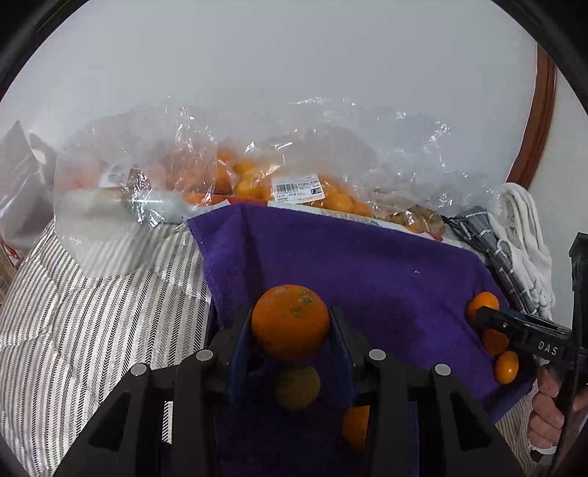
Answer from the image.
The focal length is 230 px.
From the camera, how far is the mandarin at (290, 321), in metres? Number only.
0.099
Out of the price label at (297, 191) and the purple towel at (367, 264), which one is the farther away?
price label
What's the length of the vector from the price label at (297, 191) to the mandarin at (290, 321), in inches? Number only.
7.2
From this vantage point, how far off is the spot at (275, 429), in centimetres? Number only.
9.6
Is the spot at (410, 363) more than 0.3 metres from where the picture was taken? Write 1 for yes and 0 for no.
0
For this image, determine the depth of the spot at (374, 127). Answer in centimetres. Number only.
25.7
